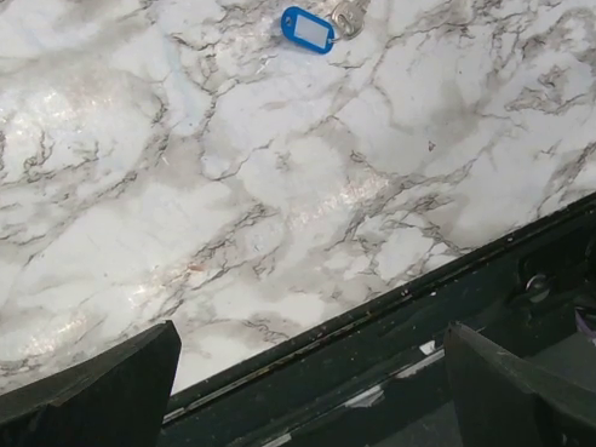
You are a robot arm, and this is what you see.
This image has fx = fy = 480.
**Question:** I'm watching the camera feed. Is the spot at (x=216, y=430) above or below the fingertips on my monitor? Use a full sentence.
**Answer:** In the image, the spot at (x=216, y=430) is below the fingertips.

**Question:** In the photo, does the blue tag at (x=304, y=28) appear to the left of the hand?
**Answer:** yep

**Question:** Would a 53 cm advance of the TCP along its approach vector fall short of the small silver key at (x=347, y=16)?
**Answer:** nope

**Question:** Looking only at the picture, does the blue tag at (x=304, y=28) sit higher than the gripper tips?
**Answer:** Yep.

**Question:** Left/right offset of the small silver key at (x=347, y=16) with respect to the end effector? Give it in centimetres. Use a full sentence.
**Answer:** The sideways correction needed to align the end effector with the small silver key at (x=347, y=16) is 1.9 cm to the right.

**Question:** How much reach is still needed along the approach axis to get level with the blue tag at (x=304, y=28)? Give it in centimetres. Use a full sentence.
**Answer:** The remaining forward travel before the fingers are even with the blue tag at (x=304, y=28) is 27.3 cm.

